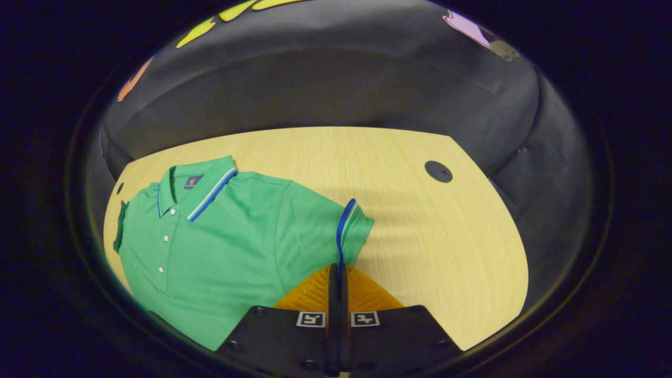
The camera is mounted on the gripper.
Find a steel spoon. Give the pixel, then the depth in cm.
I'd need a view that shows the steel spoon, and this one doesn't.
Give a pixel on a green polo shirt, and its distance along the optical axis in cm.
(225, 236), 14.8 centimetres
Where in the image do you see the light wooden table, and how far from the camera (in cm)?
(420, 236), 16.4 centimetres
